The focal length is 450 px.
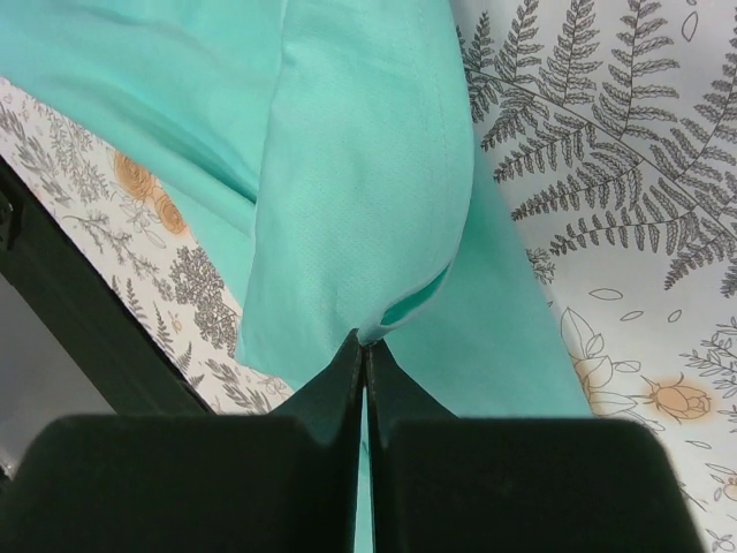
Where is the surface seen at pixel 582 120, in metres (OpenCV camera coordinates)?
(0.081, -0.062, 0.171)

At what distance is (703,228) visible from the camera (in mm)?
165

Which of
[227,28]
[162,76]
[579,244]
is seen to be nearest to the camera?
[579,244]

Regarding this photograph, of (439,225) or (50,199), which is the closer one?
(439,225)

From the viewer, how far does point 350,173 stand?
0.203 meters

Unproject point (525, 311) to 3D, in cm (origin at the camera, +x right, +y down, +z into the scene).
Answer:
(7.1, 1.4, 20.4)

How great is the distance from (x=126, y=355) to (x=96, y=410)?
122 mm

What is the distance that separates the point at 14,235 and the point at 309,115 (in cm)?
37.5

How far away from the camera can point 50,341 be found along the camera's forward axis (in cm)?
46.5

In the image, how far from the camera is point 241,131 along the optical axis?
0.772 ft

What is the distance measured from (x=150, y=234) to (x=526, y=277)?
0.851 ft

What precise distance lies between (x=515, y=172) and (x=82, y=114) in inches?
10.50

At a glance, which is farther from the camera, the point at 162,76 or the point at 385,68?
the point at 162,76

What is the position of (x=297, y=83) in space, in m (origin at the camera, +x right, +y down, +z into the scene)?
(-0.032, -0.090, 0.205)

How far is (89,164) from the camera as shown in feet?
1.075

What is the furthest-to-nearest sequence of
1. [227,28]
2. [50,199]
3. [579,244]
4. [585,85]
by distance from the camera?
[50,199] → [227,28] → [579,244] → [585,85]

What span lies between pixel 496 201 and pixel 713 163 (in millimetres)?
76

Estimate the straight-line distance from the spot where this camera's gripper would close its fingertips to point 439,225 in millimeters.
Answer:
72

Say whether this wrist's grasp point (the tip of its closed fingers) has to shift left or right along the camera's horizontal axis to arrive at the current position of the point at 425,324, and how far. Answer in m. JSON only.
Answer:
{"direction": "right", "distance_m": 0.029}

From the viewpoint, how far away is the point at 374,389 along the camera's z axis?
0.304 feet

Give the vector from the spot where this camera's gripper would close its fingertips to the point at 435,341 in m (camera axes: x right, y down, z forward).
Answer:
(0.034, 0.010, 0.073)

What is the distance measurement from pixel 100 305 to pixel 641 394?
404 mm

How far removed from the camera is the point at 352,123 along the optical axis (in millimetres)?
199

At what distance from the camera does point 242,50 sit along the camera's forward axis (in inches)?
8.95

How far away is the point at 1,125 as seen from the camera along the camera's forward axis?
0.365m

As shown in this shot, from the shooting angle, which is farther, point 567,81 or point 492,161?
point 492,161

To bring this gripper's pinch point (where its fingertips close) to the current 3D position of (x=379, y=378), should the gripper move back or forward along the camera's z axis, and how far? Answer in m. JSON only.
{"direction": "back", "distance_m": 0.050}
